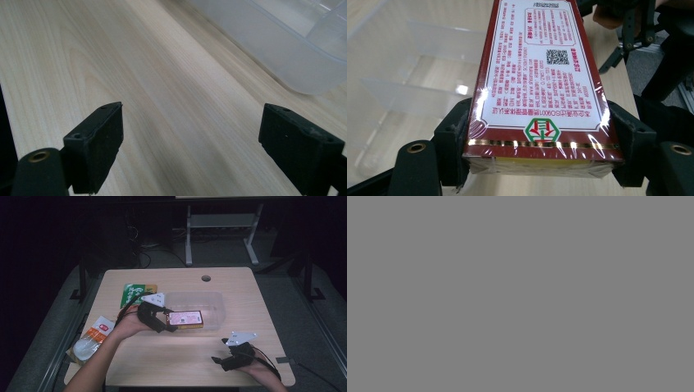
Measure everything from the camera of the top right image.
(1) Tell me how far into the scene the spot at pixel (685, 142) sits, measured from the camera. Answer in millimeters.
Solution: Roughly 335 millimeters.
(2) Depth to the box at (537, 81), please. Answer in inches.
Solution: Roughly 3.4 inches.
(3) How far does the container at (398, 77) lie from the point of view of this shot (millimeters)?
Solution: Roughly 252 millimeters.
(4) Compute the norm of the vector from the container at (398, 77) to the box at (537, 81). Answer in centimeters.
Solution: Roughly 24.0 centimeters.
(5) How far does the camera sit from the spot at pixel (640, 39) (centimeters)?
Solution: Roughly 23.4 centimeters.
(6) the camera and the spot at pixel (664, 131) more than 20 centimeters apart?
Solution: Yes.
